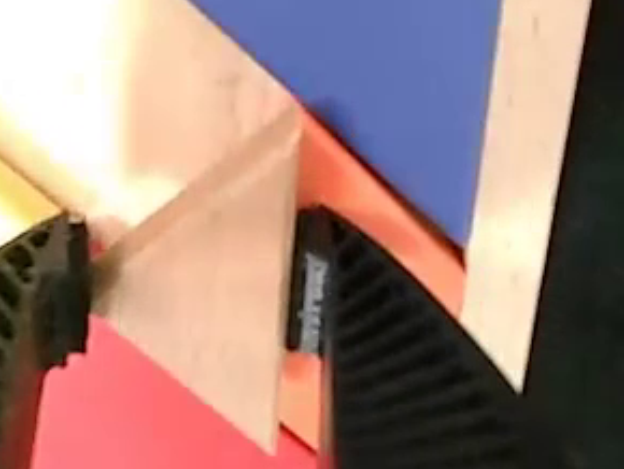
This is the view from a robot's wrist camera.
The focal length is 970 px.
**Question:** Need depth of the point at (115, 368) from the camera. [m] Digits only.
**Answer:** 0.147

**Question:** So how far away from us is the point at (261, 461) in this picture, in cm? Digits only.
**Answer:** 15.9

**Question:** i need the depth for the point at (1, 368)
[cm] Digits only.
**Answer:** 9.8

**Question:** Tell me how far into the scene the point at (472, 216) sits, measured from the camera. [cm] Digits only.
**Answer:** 13.6

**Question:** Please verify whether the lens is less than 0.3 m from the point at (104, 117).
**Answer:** yep

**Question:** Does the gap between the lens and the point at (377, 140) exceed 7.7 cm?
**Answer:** yep

